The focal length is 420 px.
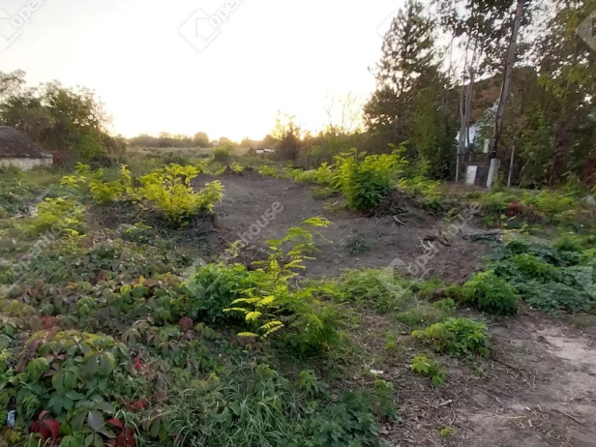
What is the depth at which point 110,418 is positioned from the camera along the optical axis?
8.43ft

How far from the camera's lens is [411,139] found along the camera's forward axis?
20339mm

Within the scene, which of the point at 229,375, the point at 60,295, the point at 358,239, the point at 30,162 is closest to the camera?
the point at 229,375

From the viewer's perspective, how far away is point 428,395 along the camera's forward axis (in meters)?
3.93

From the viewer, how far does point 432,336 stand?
493 centimetres

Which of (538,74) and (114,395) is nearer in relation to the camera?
(114,395)

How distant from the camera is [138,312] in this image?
3.95 meters

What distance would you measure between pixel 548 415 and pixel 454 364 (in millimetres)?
868

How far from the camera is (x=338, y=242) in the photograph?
9411 mm

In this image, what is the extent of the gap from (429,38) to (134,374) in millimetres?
21632

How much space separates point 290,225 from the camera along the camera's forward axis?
11.2 m

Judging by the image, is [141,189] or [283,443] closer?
[283,443]

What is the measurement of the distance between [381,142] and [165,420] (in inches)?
813

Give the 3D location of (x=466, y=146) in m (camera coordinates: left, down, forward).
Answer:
(-6.71, -3.09, 18.86)

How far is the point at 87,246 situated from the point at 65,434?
402cm

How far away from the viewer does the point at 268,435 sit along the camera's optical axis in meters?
2.89

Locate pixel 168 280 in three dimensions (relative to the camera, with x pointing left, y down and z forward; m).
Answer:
(1.55, 0.67, 4.70)

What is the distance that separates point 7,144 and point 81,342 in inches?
932

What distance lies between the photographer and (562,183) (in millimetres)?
15264

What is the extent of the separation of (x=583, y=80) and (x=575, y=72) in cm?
45

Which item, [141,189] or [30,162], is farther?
[30,162]

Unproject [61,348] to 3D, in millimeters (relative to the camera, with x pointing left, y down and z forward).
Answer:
(1759, 930, 2793)

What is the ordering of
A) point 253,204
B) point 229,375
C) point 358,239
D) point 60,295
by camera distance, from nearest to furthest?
point 229,375
point 60,295
point 358,239
point 253,204
